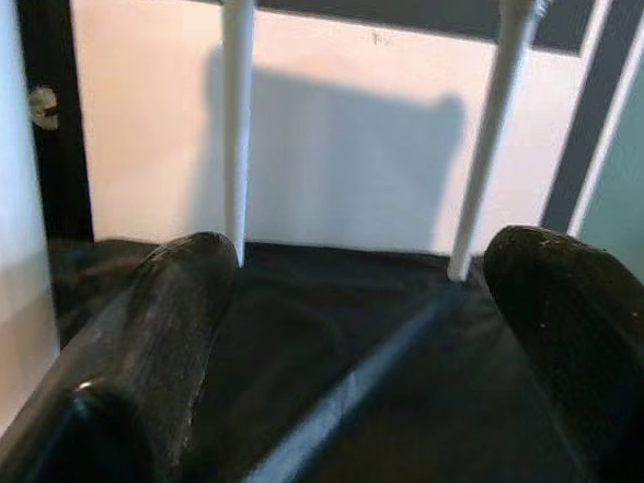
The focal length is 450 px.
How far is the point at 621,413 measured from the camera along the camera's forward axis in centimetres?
6.3

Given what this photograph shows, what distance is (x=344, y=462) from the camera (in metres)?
0.35

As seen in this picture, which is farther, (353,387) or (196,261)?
(353,387)

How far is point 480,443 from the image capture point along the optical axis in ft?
1.29

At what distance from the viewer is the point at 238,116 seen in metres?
0.51

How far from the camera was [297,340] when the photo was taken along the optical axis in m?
0.51

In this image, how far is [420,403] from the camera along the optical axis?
43.0 cm

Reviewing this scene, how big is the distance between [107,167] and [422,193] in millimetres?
529

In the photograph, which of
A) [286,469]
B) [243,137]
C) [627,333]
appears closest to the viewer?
[627,333]

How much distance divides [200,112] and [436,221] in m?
0.46

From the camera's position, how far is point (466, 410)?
43.3cm

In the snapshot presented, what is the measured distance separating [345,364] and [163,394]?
0.42 meters

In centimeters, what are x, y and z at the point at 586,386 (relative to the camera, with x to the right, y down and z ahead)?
(4.1, 2.2, 6.9)

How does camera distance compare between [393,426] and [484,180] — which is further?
[484,180]

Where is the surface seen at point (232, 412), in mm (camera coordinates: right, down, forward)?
(-76, 147, 391)

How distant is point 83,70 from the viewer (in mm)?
637

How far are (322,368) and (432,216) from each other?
466 millimetres

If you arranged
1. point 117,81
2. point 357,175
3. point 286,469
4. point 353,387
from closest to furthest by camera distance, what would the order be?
point 286,469
point 353,387
point 117,81
point 357,175

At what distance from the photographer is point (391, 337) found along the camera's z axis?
0.54 m

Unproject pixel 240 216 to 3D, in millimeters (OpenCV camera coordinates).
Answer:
(-102, -32, 567)

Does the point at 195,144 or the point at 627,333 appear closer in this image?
the point at 627,333

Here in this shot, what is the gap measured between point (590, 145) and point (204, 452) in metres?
0.84

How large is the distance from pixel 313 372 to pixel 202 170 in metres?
0.41
